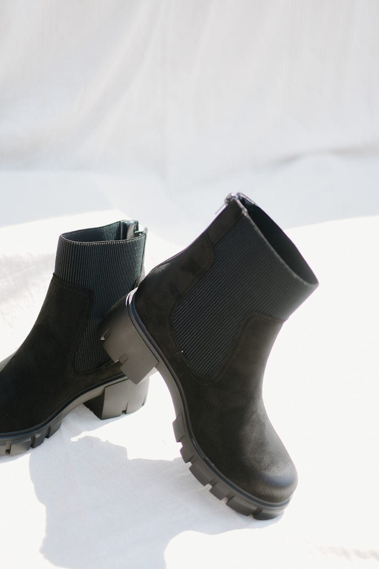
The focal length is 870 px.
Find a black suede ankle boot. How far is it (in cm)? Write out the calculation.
Pixel: (220, 349)
Opposite edges: (227, 198), (233, 508)
Apparent size = sqrt((233 - 227)^2 + (508 - 198)^2) = 310 px
Real size ≈ 29.0 cm
Depth = focal length * real size / apparent size = 870 * 29.0 / 310 = 81.4 cm
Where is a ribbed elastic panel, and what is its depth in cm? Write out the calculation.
Pixel: (240, 290)
Opposite edges: (183, 354), (287, 238)
Apparent size = sqrt((287 - 183)^2 + (354 - 238)^2) = 156 px
Real size ≈ 14.4 cm
Depth = focal length * real size / apparent size = 870 * 14.4 / 156 = 80.3 cm
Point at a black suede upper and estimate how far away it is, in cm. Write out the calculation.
Pixel: (238, 365)
Opposite edges: (204, 233), (256, 496)
Apparent size = sqrt((256 - 204)^2 + (496 - 233)^2) = 268 px
Real size ≈ 25.2 cm
Depth = focal length * real size / apparent size = 870 * 25.2 / 268 = 81.8 cm
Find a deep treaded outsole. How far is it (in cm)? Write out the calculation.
Pixel: (137, 370)
Opposite edges: (108, 313), (255, 518)
Apparent size = sqrt((255 - 108)^2 + (518 - 313)^2) = 252 px
Real size ≈ 24.4 cm
Depth = focal length * real size / apparent size = 870 * 24.4 / 252 = 84.2 cm
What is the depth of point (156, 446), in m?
0.867
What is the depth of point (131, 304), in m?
0.853
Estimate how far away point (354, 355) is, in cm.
109.8
